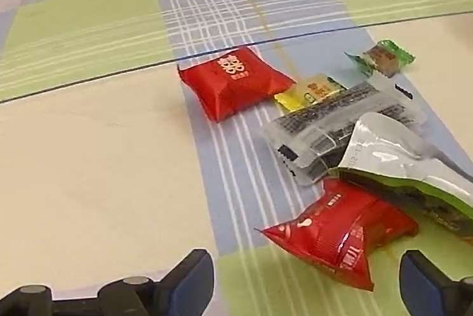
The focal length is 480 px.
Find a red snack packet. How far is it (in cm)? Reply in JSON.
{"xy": [226, 84], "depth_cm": 27.5}
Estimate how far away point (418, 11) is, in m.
0.394
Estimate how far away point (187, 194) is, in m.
0.242
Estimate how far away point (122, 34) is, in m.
0.364
